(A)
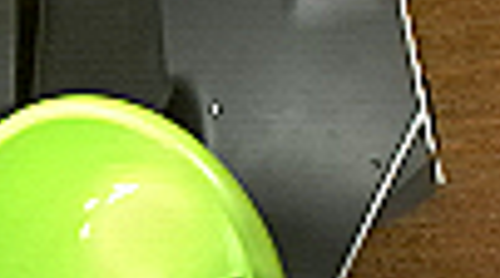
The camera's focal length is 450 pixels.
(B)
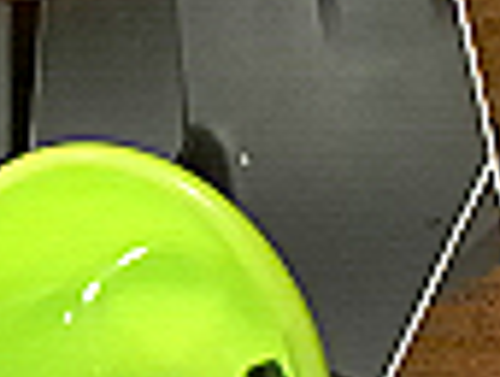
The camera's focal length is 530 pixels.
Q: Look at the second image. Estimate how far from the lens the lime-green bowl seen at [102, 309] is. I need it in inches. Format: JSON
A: {"estimate_in": 6.8}
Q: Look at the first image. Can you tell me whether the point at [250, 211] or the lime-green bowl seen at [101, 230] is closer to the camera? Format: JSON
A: {"estimate": "point at [250, 211]"}
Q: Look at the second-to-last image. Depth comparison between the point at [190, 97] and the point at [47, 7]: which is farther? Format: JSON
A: {"estimate": "point at [47, 7]"}
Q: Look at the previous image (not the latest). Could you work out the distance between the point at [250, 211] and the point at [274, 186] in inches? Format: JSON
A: {"estimate_in": 11.4}
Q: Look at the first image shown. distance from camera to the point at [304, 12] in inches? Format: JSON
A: {"estimate_in": 16.7}
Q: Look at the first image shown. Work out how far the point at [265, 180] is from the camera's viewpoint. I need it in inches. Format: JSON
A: {"estimate_in": 16.4}
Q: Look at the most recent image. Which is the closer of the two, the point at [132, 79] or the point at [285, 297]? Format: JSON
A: {"estimate": "point at [285, 297]"}
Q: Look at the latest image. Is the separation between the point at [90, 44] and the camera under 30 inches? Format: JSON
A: {"estimate": true}
